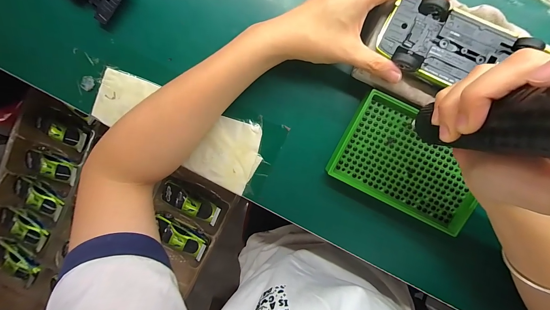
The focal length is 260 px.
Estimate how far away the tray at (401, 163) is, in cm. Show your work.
Edge pixels: (342, 135), (477, 203)
Real size ≈ 14.5 cm
Apparent size = √((477 − 342)² + (203 − 135)²) = 151 px
Distance = focal length × real size ÷ apparent size = 260 × 14.5 ÷ 151 = 25.0 cm
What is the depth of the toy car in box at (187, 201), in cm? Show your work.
Edge pixels: (163, 189), (217, 218)
Real size ≈ 12.6 cm
Apparent size = √((217 − 163)² + (218 − 189)²) = 61 px
Distance = focal length × real size ÷ apparent size = 260 × 12.6 ÷ 61 = 53.7 cm
